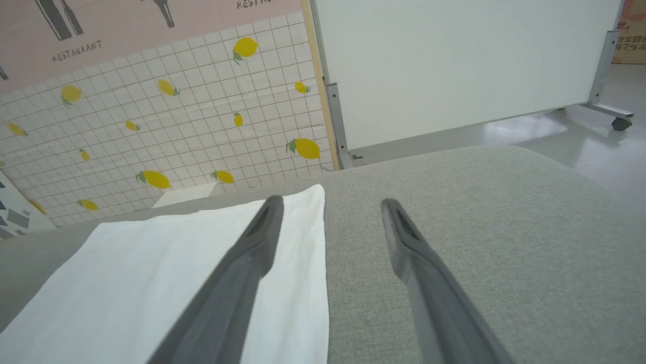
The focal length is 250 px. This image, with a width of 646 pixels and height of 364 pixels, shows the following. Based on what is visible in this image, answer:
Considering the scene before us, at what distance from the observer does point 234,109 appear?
0.822 meters

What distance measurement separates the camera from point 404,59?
36.06 inches

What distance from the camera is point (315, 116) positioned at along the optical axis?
846 mm

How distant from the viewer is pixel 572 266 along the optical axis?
0.205m

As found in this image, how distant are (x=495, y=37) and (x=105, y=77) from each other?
4.372ft

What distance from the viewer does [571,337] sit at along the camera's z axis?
0.158 metres

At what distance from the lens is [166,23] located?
0.684m

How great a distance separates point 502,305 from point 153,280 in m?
0.330

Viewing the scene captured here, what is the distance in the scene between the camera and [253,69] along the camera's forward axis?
0.762 m

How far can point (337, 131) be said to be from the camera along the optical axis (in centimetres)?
102.5

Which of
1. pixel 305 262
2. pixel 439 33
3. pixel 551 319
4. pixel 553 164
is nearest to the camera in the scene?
pixel 551 319

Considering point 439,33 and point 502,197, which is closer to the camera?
point 502,197

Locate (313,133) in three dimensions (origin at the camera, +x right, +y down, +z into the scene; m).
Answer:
(-0.035, -0.169, 0.876)

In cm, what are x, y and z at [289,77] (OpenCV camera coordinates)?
(-10.4, -32.5, 77.9)

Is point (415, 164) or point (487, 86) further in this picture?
point (487, 86)

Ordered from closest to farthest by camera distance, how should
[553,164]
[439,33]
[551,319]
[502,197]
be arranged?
[551,319], [502,197], [553,164], [439,33]

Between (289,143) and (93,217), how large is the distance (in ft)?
3.000

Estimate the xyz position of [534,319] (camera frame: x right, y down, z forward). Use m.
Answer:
(0.150, 0.098, 0.171)

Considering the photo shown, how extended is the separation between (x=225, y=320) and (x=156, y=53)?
0.915m

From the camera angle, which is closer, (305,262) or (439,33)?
(305,262)

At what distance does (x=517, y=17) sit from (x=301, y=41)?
2.588ft

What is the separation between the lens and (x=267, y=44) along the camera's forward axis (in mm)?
729

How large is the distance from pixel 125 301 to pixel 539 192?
47.4 centimetres
